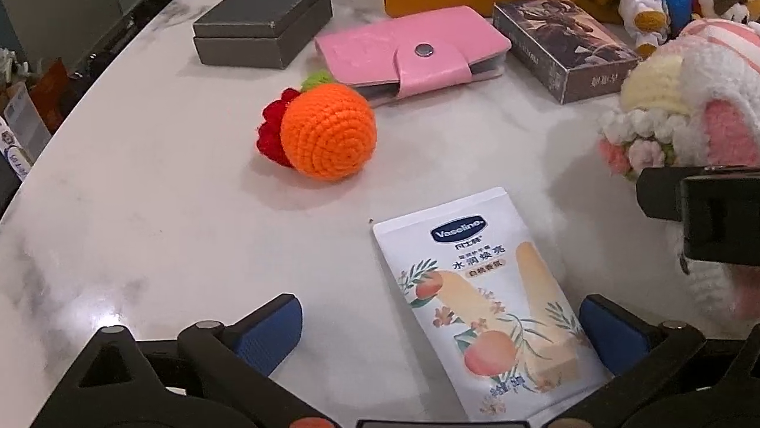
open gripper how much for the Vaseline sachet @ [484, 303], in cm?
5.2 cm
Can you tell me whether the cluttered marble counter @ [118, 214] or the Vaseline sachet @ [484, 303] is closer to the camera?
the Vaseline sachet
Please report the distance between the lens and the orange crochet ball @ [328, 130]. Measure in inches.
6.7 in
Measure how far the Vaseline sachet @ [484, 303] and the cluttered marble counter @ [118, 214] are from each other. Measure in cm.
18.7 cm
